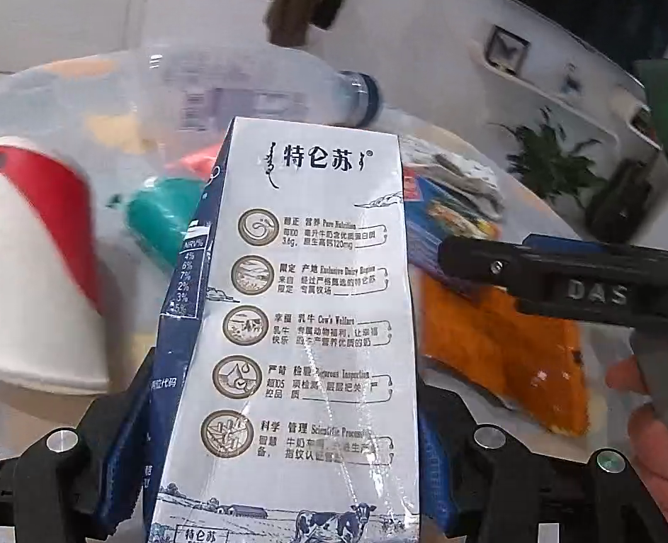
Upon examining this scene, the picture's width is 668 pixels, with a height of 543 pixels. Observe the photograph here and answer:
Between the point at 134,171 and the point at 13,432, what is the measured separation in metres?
0.147

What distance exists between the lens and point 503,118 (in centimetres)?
184.5

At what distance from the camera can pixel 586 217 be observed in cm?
222.9

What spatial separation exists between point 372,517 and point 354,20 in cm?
177.8

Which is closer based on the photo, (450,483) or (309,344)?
(450,483)

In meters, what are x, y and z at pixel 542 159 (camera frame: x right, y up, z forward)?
(0.904, 0.460, 1.678)

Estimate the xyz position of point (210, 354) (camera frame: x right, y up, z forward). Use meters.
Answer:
(-0.028, -0.020, 0.097)

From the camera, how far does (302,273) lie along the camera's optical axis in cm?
11.2

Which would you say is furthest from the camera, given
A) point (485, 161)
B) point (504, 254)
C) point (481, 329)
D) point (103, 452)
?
point (485, 161)

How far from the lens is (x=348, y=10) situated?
1.495 meters

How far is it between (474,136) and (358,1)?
0.826 meters

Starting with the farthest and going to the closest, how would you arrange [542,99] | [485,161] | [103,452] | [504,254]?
1. [542,99]
2. [485,161]
3. [504,254]
4. [103,452]

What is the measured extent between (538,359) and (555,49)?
1.952 metres

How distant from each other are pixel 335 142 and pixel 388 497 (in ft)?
0.335

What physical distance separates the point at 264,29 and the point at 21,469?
1775mm

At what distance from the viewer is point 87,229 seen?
0.434 feet

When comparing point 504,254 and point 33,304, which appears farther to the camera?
point 504,254

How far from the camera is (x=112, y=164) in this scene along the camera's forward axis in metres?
0.206

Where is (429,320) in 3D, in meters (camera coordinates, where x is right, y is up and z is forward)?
(0.046, -0.023, 0.206)

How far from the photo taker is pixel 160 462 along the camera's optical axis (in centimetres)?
8.2

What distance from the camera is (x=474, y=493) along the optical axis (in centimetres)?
7.1

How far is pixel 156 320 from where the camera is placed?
16.0cm

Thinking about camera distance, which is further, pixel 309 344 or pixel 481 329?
pixel 481 329
